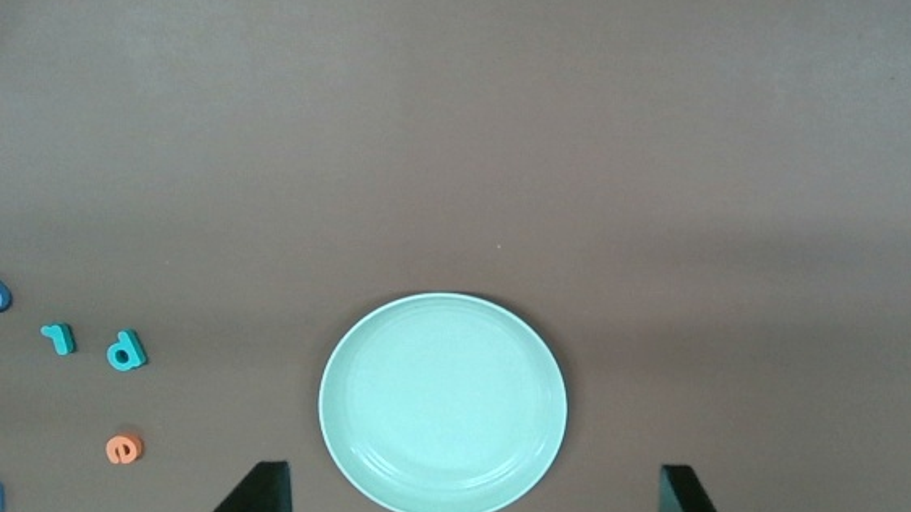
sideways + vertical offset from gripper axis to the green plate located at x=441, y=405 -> Left by 5.3 cm; down by 11.1 cm.
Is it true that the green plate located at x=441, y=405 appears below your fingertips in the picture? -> No.
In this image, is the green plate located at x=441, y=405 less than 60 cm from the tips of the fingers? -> Yes.
